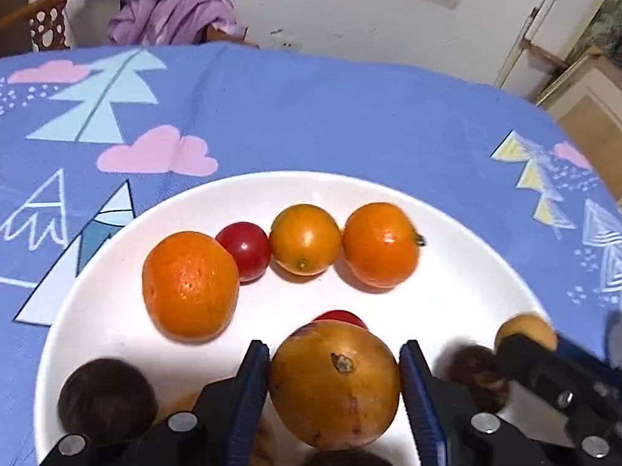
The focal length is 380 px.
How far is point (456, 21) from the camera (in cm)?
103.8
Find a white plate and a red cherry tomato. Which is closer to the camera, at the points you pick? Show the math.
White plate: at (463, 289), depth ≈ 21.9 cm
Red cherry tomato: at (244, 239), depth ≈ 18.1 cm
Depths: 18.1 < 21.9
Answer: red cherry tomato
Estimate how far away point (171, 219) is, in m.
0.18
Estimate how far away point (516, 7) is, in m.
0.98
